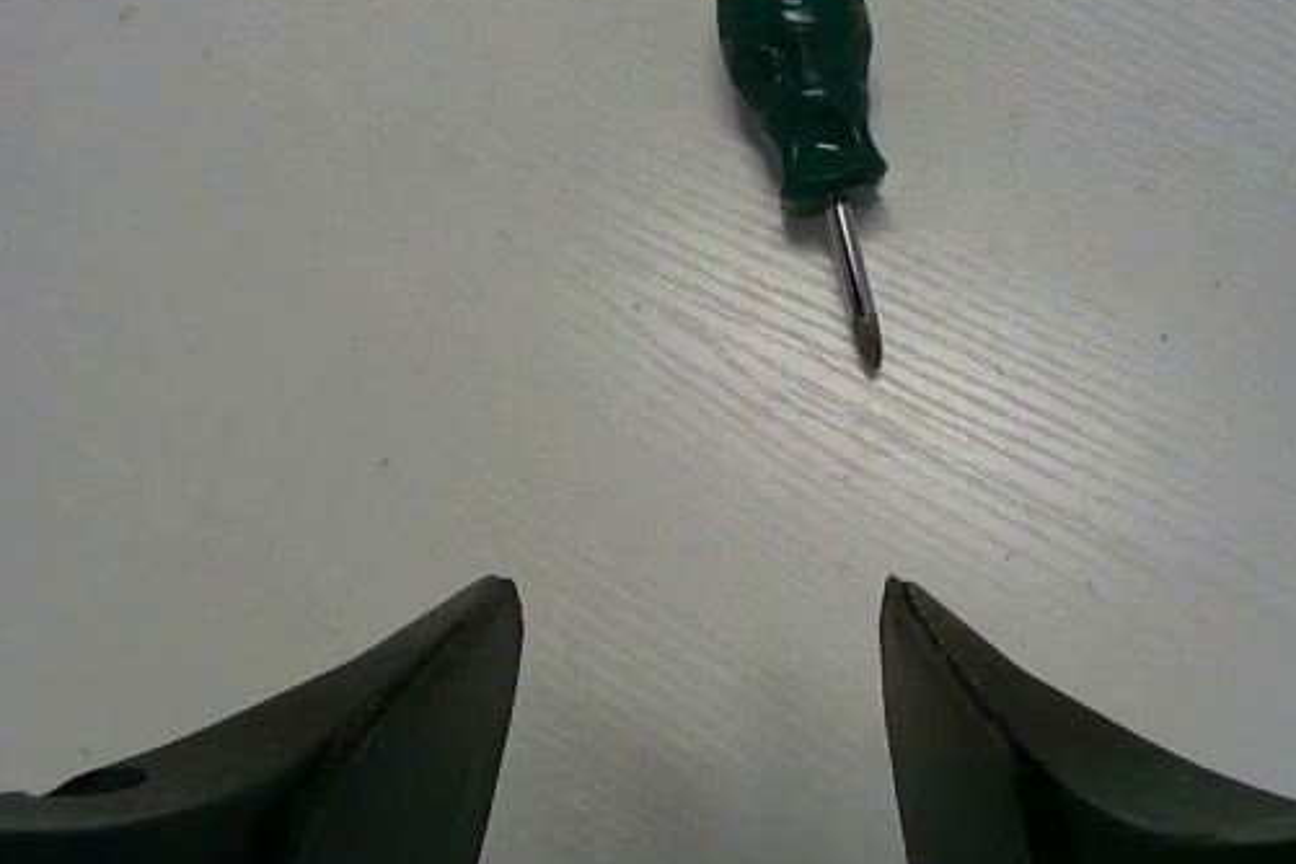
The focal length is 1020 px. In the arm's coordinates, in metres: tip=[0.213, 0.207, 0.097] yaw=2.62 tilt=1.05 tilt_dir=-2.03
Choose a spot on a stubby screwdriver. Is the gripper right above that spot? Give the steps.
Stubby screwdriver: at (795, 27)
Where the gripper would land: (754, 623)
Offset right in the image ≈ 0.011 m
Offset up in the image ≈ 0.127 m
Image right, in the arm's axes = (cos(yaw), sin(yaw)) = (cos(2.62), sin(2.62)) = (-0.867, 0.498)
Image up, in the arm's axes = (-sin(yaw), cos(yaw)) = (-0.498, -0.867)
Move = offset right * image right + offset up * image up = 0.011 * (-0.867, 0.498) + 0.127 * (-0.498, -0.867) = (-0.073, -0.105) m
Target = tip + move = (0.213, 0.207) + (-0.073, -0.105) = (0.140, 0.102) m
Distance to move = sqrt((-0.073)^2 + (-0.105)^2) = 0.128 m
Lined up (within 0.02 m)? 0.128 >= 0.02, so no
